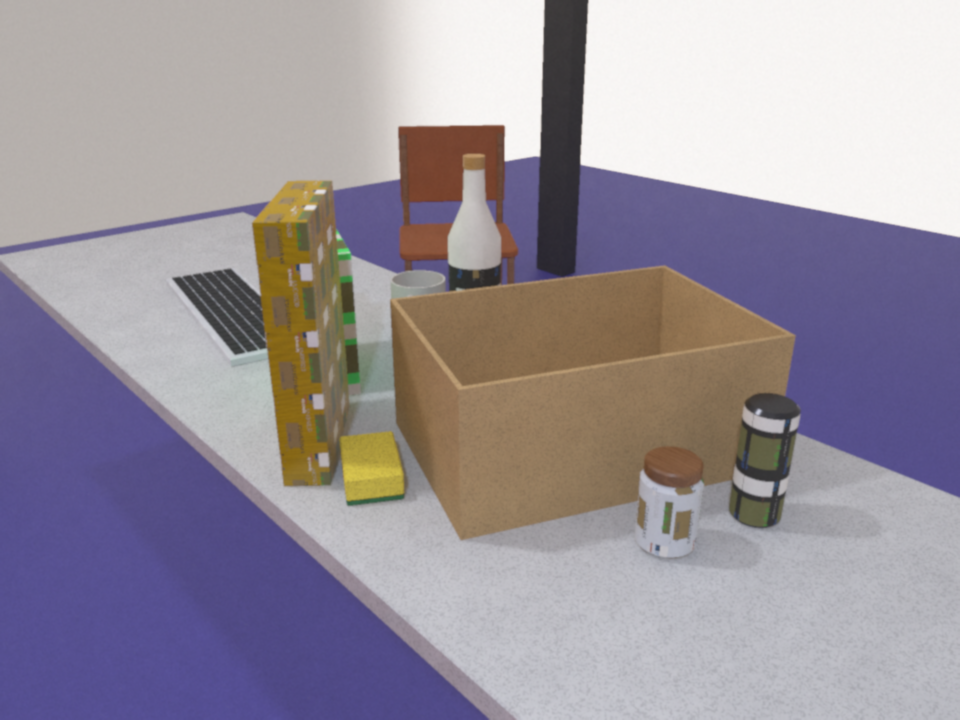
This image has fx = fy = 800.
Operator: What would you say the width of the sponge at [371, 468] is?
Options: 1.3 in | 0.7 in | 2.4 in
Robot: 2.4 in
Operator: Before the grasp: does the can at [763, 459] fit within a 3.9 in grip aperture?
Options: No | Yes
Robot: Yes
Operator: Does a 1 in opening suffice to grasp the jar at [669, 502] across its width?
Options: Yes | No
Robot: No
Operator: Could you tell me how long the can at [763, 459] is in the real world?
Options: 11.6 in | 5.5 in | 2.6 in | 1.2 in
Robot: 5.5 in
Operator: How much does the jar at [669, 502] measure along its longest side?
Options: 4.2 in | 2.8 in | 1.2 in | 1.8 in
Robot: 4.2 in
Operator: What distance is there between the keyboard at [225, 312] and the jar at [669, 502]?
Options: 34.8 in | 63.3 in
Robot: 34.8 in
